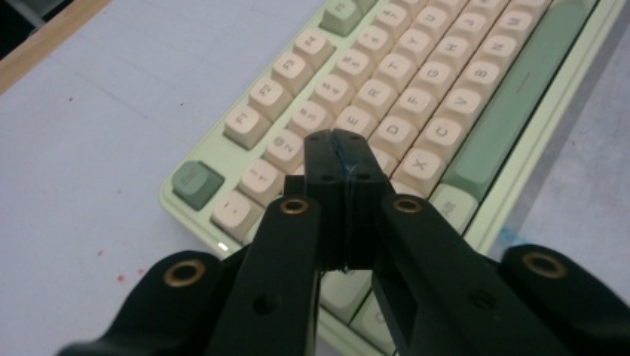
Of the surface at (458, 68) and the surface at (369, 214), the one nearer the lens is the surface at (369, 214).
From the viewpoint of this photo, the surface at (210, 97) is 0.22 m away.
The nearer to the camera, of the surface at (232, 175) and the surface at (505, 214), is the surface at (505, 214).
The estimated distance from the surface at (232, 175) to the surface at (568, 73) is 0.17 m.
From the look of it, the surface at (106, 316) is 0.17 m from the camera.
The surface at (568, 73) sits 0.15 m from the camera.
A straight line from the surface at (106, 316) to the surface at (210, 97) would be 0.15 m long.
